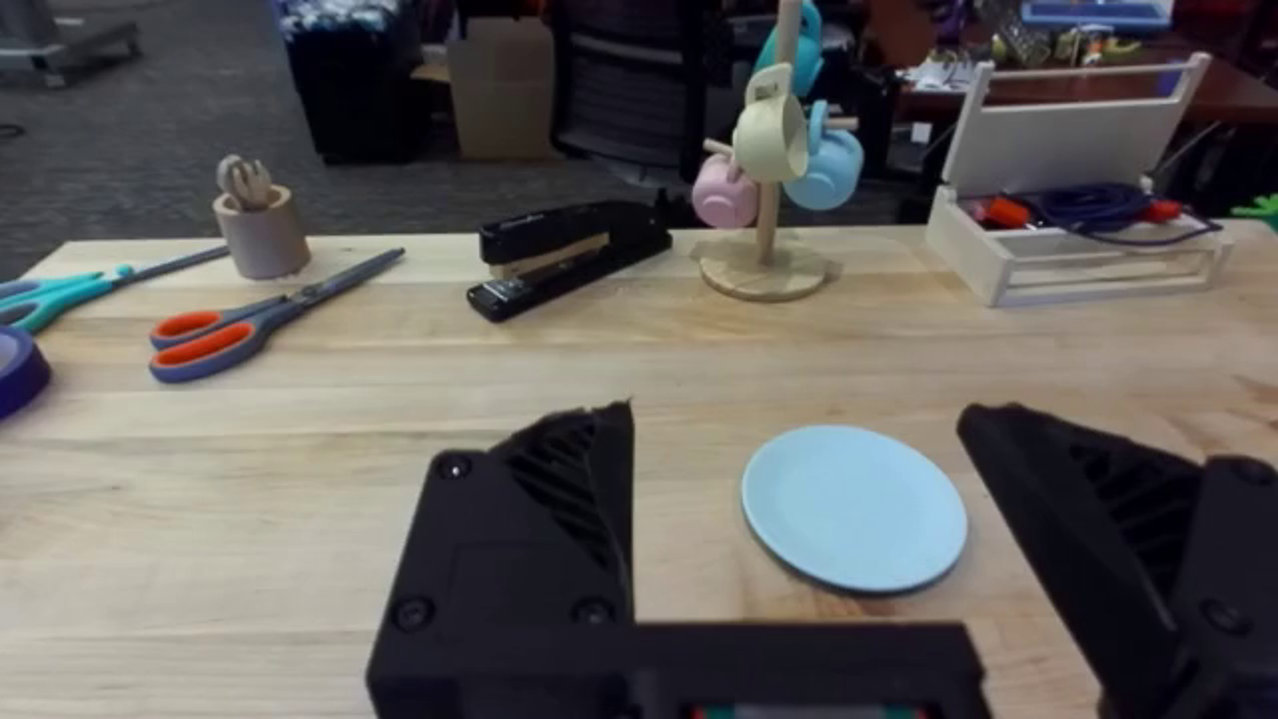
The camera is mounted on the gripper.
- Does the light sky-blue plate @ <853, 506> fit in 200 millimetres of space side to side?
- yes
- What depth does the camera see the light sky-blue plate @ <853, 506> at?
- It's 15.1 inches away.
